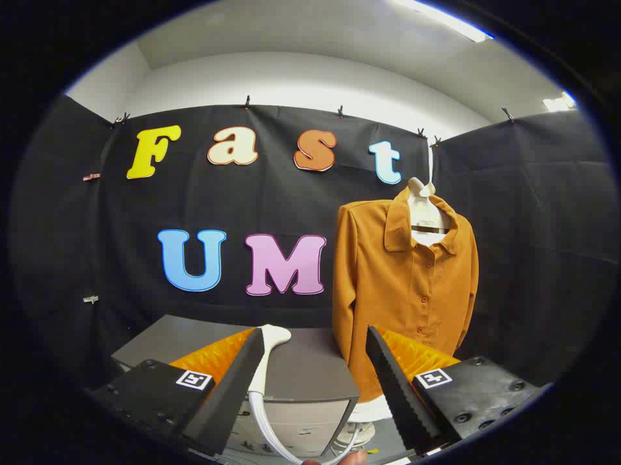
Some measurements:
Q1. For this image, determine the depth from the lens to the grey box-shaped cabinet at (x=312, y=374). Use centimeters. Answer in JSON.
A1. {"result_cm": 35}

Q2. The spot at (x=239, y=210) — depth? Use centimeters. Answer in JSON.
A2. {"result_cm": 89}

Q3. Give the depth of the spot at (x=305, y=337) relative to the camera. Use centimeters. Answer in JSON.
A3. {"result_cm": 53}

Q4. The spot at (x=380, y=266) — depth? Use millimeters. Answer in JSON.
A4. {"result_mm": 439}

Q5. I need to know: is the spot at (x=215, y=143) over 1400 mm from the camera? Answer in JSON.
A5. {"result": false}

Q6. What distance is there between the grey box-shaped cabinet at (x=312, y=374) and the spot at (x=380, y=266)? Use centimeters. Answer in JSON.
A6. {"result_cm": 31}

